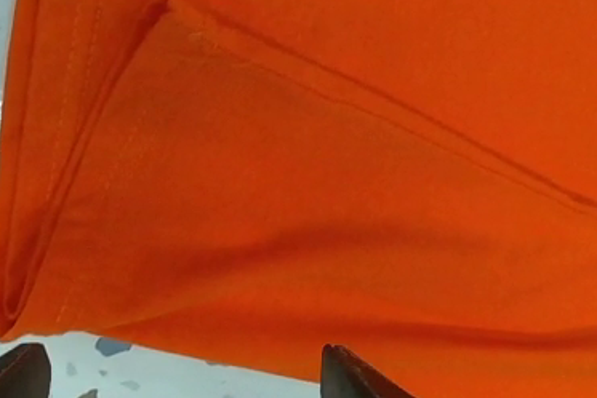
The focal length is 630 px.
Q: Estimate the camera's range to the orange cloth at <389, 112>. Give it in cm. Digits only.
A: 21.9
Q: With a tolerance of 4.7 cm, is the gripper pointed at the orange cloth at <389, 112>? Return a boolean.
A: false
